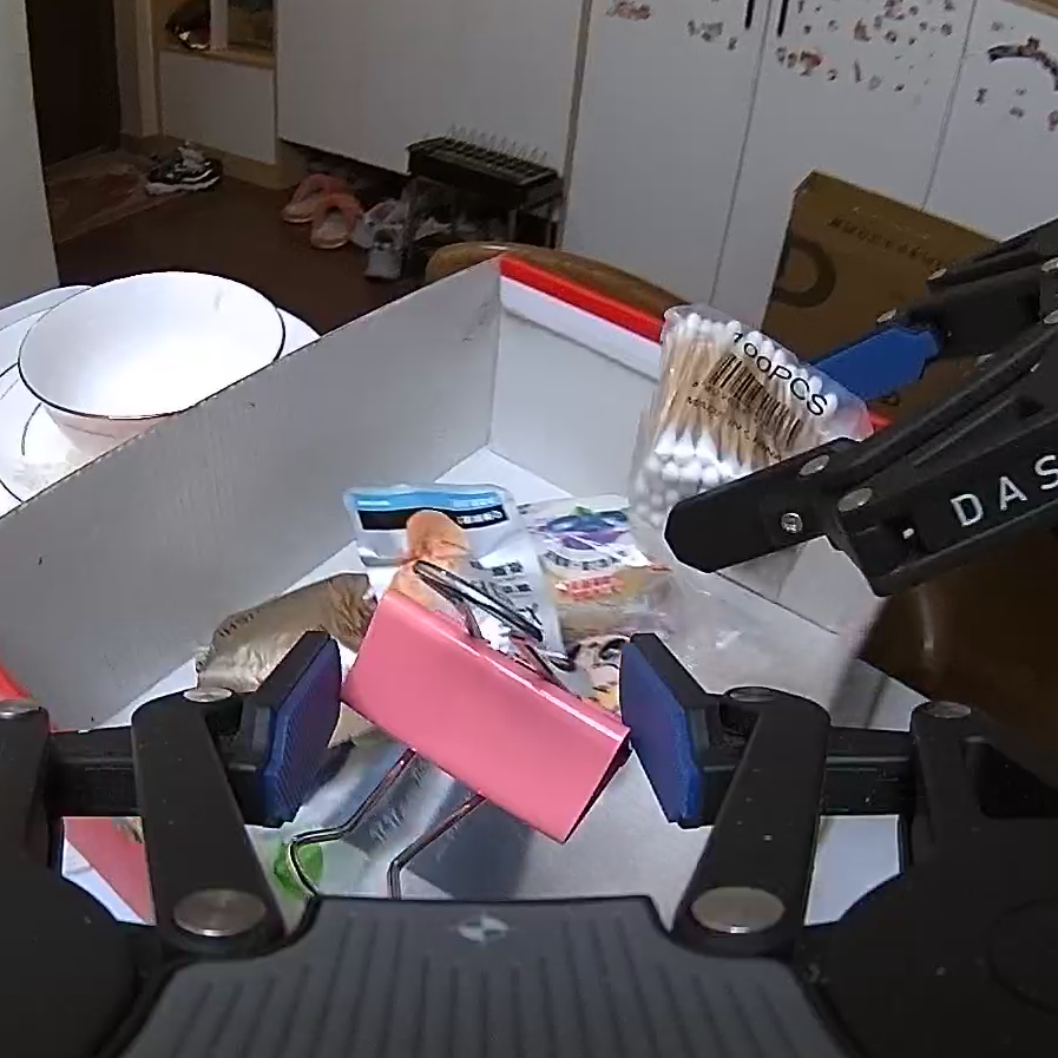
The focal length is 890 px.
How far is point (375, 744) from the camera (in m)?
0.24
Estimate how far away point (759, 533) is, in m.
0.18
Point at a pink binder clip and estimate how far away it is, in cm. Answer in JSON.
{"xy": [466, 705], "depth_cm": 14.7}
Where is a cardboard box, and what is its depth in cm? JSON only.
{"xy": [859, 253], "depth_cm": 152.3}
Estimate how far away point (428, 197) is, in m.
2.23
